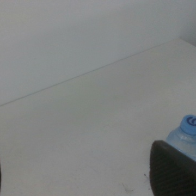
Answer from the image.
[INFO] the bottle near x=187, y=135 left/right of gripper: right
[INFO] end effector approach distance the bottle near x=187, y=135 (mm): 279
